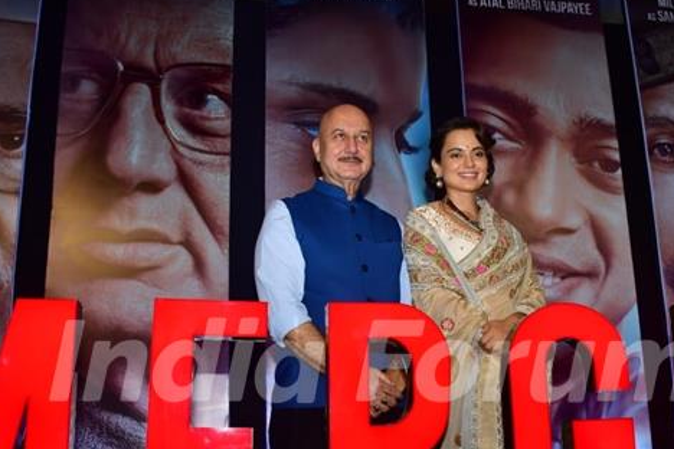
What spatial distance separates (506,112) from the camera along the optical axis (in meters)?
3.24

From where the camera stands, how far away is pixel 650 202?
3338 millimetres

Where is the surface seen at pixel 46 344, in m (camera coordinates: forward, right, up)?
(2.17, -0.85, -0.35)

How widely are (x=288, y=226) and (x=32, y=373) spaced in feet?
3.40

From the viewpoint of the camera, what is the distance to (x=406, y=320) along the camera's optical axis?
7.28 ft

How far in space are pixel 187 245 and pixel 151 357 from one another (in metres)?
0.90

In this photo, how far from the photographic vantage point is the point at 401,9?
11.0 feet

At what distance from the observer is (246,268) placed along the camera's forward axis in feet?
10.2

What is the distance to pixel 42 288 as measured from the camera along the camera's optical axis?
10.1ft

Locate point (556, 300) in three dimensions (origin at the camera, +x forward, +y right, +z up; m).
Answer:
(3.02, 0.95, -0.33)

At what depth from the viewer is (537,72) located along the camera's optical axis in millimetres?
3320

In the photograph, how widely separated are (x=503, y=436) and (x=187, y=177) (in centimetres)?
164

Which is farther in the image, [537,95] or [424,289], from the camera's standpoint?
[537,95]

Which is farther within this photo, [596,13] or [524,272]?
[596,13]

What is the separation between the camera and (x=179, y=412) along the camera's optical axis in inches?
84.7

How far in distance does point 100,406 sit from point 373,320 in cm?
125

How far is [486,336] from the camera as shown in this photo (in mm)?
2622

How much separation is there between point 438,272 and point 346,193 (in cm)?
51

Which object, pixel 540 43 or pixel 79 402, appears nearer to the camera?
pixel 79 402

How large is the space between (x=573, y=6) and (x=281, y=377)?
2304mm

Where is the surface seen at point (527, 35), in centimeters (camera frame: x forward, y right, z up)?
(338, 92, 91)
